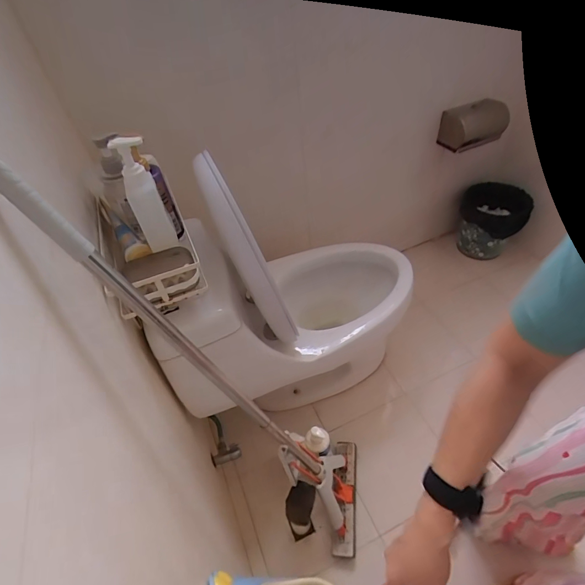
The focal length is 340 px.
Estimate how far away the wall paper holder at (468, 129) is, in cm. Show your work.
Endpoints: (436, 138), (510, 116)
True size ≈ 28.4 cm
Size in pixels = √((510 - 436)² + (138 - 116)²) = 77 px
Distance from the camera = focal length · true size / size in pixels = 340 · 28.4 / 77 = 125.4 cm
